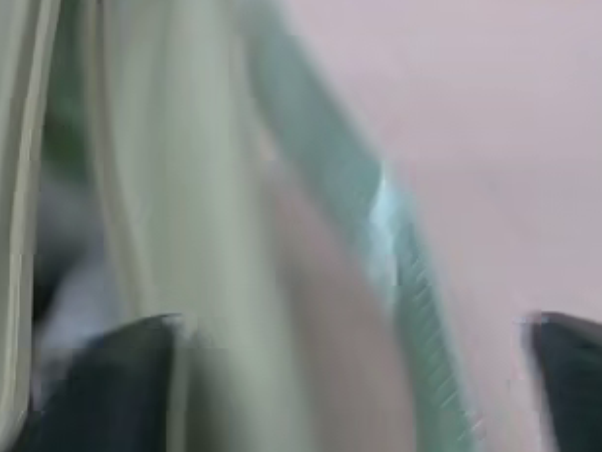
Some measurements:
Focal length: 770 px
How far is the spot at pixel (145, 45) from me, looking through this camera in millimetres?
128 mm
Estimate the distance that separates the spot at pixel (233, 139) and the spot at pixel (145, 45). Report lengths in millimetres.
25 mm
Answer this for the image: the spot at pixel (233, 139) closer to the camera than the spot at pixel (255, 404)? (Y/N)
N
Calculate the distance from the spot at pixel (255, 404) to the spot at pixel (180, 300). Report lengths in millimetres.
18 mm
Find the depth of the spot at pixel (217, 314). Report lengths in millimetres.
100 mm
